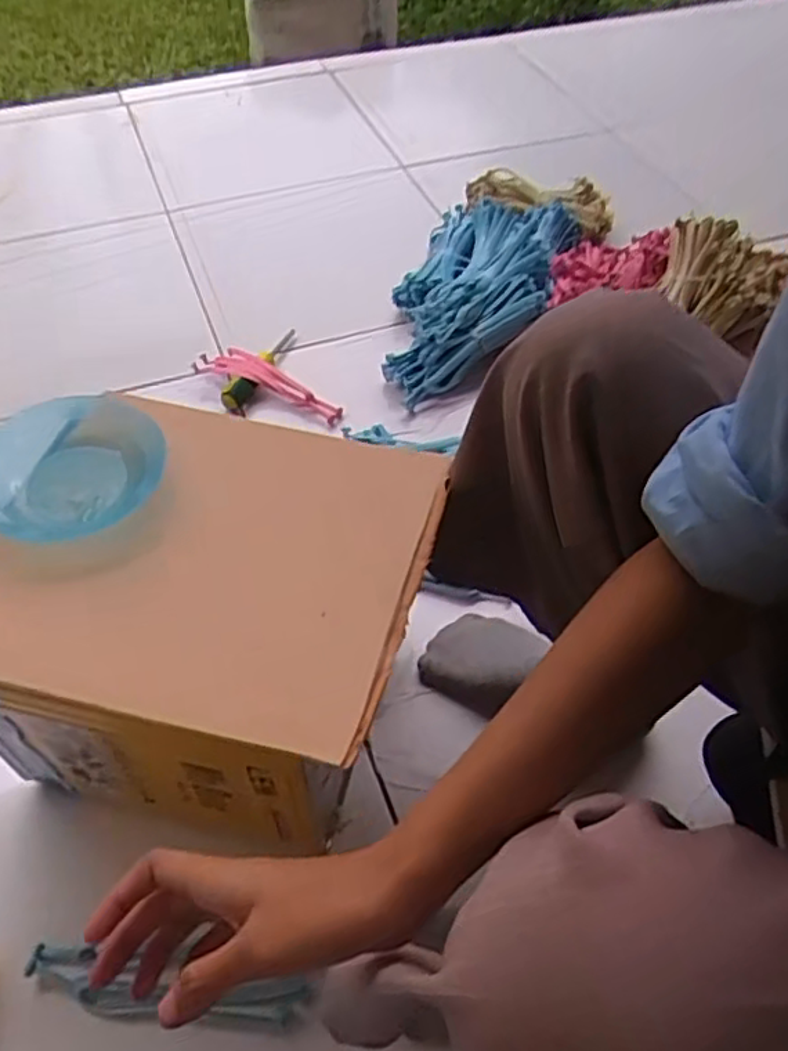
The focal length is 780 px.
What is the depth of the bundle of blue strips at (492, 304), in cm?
102.8
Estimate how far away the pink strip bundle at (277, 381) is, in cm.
96.6
